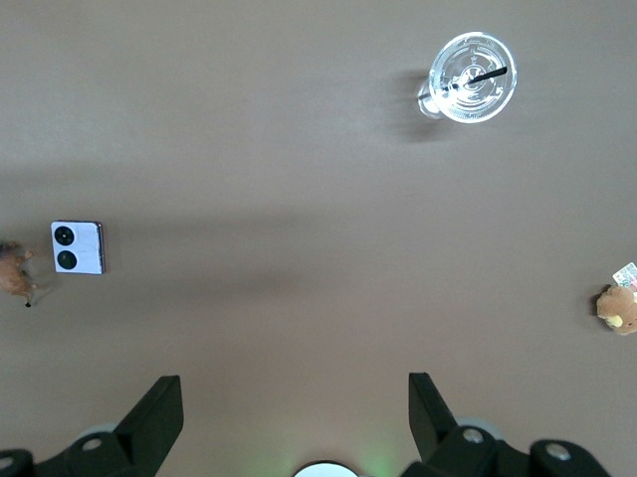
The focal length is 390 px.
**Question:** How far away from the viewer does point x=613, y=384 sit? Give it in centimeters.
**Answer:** ~65.7 cm

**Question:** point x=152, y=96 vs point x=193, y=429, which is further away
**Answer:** point x=193, y=429

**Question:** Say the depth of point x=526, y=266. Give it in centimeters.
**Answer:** ~61.6 cm

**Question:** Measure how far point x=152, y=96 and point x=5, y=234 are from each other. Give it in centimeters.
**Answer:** ~33.9 cm

